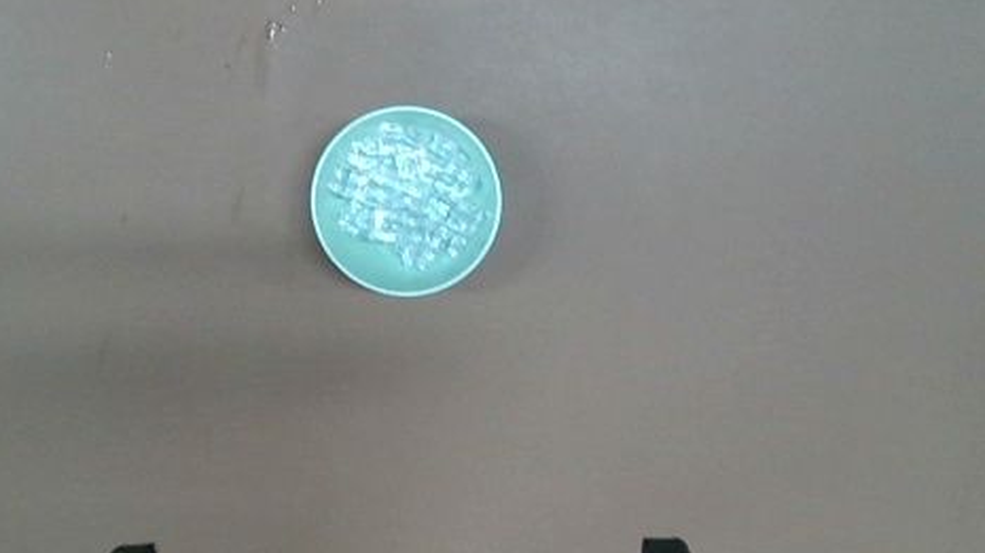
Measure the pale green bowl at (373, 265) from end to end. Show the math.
Physical size ≈ 13.8 cm
Endpoints: (406, 106), (406, 295)
Size in pixels = 295 - 106 = 189 px
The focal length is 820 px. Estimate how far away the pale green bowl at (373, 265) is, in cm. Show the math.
Distance = focal length * physical size / size in pixels = 820 * 13.8 / 189 = 59.9 cm
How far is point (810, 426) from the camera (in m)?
0.671
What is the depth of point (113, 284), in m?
0.638
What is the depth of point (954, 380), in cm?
66.7
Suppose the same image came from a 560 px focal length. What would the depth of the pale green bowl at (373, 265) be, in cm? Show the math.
Distance = focal length * physical size / size in pixels = 560 * 13.8 / 189 = 40.9 cm
